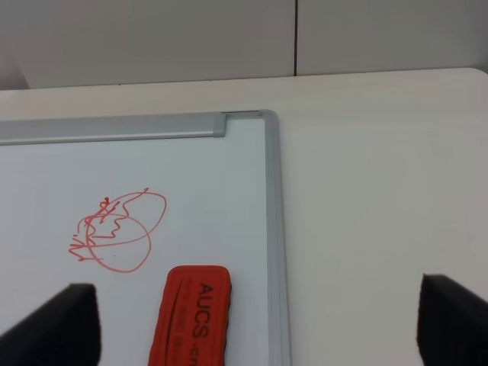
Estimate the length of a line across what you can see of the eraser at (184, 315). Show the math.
Real size: about 5.8 cm
Edges: (159, 313), (227, 320)
Apparent size = sqrt((227 - 159)^2 + (320 - 313)^2) = 68 px
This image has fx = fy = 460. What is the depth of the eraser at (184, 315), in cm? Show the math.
Depth = focal length * real size / apparent size = 460 * 5.8 / 68 = 39.2 cm
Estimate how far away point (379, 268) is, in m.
0.433
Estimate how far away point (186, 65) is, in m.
0.667
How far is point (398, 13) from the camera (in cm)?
60.7
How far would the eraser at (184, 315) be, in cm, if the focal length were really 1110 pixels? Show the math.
Depth = focal length * real size / apparent size = 1110 * 5.8 / 68 = 94.7 cm
